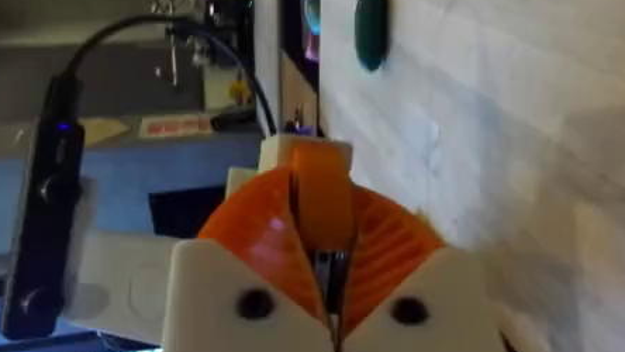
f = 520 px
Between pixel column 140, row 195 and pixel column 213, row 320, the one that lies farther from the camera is pixel column 140, row 195.
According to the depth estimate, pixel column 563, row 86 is 27.5 cm from the camera.
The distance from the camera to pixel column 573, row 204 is 27.6 cm.
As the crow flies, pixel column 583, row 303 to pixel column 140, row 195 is 331.7 cm.
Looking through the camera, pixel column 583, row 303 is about 27.6 cm away.
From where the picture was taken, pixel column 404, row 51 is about 49.4 cm away.
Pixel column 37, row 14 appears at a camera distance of 551.8 cm.
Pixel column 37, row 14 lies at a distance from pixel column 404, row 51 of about 606.5 cm.
